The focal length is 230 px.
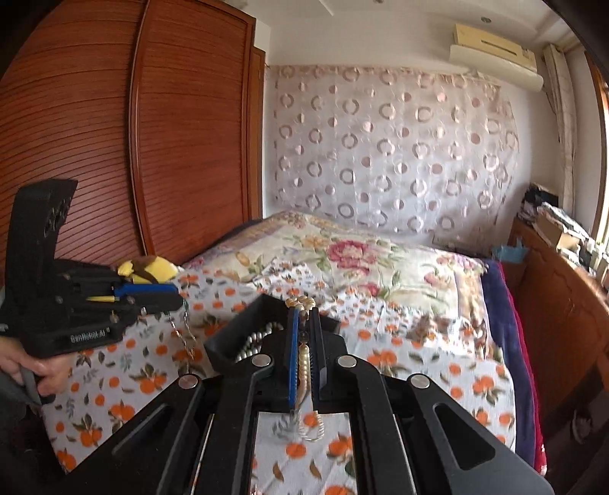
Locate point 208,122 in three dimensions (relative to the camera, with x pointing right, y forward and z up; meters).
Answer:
(-0.471, 0.955, 0.668)

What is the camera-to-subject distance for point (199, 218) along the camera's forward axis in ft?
3.583

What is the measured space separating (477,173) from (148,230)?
7.393 ft

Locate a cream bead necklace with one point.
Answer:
(302, 360)

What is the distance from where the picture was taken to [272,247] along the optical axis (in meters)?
1.152

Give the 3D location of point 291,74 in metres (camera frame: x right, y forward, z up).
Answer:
(-0.116, 1.757, 1.752)

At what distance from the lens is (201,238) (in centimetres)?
114.3

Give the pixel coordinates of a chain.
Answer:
[187,341]

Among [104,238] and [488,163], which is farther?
[488,163]

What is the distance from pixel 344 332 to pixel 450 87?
2.095m

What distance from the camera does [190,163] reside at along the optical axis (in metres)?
0.945

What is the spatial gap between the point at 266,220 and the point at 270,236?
0.802 feet

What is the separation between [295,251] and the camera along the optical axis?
1174mm

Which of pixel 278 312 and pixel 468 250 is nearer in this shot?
pixel 278 312

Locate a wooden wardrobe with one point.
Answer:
(95, 133)

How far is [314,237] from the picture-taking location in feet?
4.350

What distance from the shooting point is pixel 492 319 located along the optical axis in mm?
698

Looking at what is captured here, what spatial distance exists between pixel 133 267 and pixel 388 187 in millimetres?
1920

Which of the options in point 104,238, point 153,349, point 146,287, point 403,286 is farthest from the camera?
point 403,286

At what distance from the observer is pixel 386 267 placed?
3.476 feet
